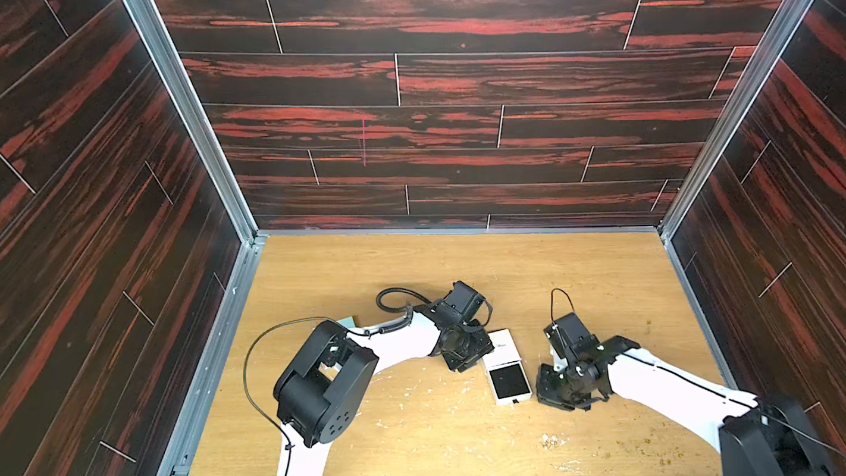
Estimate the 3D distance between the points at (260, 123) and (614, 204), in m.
0.92
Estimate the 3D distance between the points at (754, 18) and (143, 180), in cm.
119.1
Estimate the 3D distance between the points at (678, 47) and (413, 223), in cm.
73.2
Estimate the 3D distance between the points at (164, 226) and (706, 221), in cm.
123.4
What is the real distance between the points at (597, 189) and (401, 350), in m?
0.77
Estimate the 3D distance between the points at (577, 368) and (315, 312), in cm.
65.1
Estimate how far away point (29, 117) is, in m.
0.60
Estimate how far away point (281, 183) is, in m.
1.12
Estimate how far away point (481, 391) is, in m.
0.93
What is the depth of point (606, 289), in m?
1.10
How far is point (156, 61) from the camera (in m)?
0.86
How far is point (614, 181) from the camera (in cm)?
111.5
